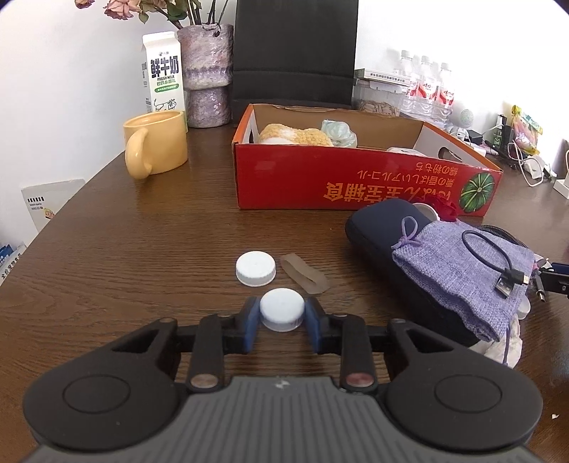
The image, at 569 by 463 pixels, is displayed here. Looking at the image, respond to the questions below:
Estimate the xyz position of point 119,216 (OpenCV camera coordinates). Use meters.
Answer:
(-0.186, -0.025, 0.261)

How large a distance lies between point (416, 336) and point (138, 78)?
2.558ft

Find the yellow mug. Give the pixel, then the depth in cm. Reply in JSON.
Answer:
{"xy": [157, 142], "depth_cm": 31.7}

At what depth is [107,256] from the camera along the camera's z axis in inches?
8.16

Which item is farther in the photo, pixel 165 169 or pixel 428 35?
pixel 428 35

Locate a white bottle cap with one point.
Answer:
[282,315]

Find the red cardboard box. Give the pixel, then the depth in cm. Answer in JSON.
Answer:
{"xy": [356, 182], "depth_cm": 25.2}

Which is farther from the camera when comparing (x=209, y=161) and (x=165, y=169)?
(x=209, y=161)

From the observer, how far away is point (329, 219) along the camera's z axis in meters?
0.262

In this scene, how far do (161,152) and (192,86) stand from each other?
243 mm

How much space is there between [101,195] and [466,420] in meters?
0.403

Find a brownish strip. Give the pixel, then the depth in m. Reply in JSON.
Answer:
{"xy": [304, 274], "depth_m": 0.198}

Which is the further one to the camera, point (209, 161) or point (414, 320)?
point (209, 161)

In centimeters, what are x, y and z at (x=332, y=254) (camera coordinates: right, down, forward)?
(4.1, 1.4, 22.1)

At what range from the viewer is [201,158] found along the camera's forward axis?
39.0cm

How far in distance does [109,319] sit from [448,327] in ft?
0.744

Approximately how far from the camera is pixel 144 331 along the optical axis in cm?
8.3

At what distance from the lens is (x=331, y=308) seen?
0.577 ft

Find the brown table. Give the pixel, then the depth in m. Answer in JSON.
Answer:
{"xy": [142, 249], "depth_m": 0.218}

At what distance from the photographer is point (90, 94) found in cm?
53.7

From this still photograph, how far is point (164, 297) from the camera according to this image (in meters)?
0.177

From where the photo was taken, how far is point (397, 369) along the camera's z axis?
7.4 centimetres
